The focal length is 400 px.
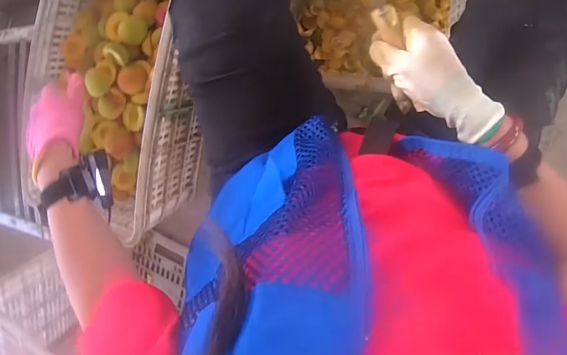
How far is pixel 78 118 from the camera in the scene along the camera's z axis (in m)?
0.446

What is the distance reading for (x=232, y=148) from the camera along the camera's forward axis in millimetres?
482

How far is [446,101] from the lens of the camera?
1.114ft

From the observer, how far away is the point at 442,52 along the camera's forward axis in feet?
1.103

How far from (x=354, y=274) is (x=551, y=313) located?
140 mm

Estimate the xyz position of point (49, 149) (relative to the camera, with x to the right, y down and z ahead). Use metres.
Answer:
(-0.278, -0.033, 0.411)

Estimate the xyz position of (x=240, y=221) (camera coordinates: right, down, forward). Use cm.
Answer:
(-3.9, 3.9, 35.8)

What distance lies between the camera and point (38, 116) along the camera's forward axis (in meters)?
0.429

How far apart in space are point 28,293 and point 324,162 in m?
0.726

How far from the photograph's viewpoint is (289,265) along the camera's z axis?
0.838ft

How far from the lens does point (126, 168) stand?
858 mm

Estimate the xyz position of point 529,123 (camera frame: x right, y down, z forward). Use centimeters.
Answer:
(30.1, -7.0, 42.6)

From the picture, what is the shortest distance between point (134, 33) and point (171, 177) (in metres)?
0.319

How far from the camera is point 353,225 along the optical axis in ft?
0.951

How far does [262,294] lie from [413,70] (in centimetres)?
24.1

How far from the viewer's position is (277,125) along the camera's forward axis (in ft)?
1.497

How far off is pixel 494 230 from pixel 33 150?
1.653ft
